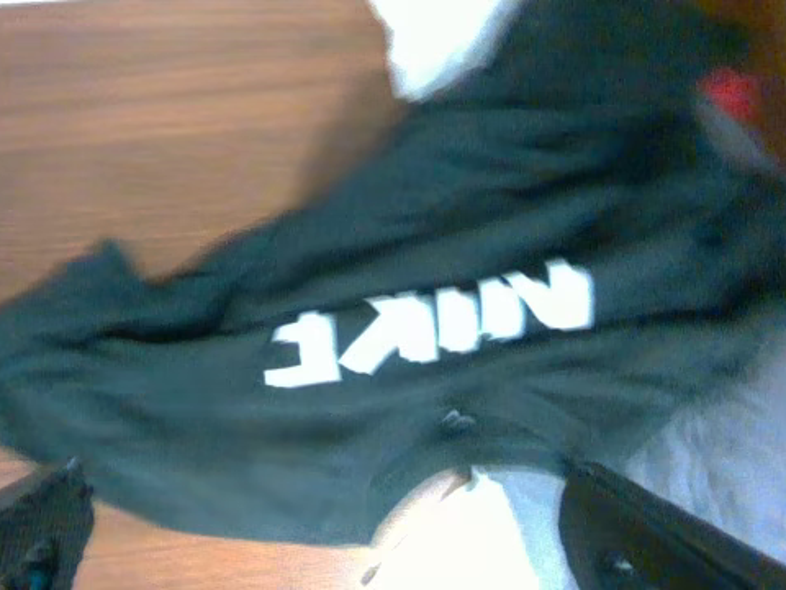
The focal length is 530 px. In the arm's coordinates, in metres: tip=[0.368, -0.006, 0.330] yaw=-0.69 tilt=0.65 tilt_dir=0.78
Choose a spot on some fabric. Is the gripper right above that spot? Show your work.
Fabric: at (523, 289)
Where the gripper would land: (292, 430)
Error right in the image: about 0.177 m
Error up in the image: about 0.108 m
Image right, in the arm's axes = (cos(yaw), sin(yaw)) = (cos(-0.69), sin(-0.69)) = (0.771, -0.637)
Image up, in the arm's axes = (-sin(yaw), cos(yaw)) = (0.637, 0.771)
Move = error right * image right + error up * image up = 0.177 * (0.771, -0.637) + 0.108 * (0.637, 0.771) = (0.205, -0.029) m
New position = tip + move = (0.368, -0.006) + (0.205, -0.029) = (0.573, -0.035) m
Distance to move = sqrt(0.205^2 + (-0.029)^2) = 0.207 m
Lined up (within 0.02 m)? 0.207 >= 0.02, so no
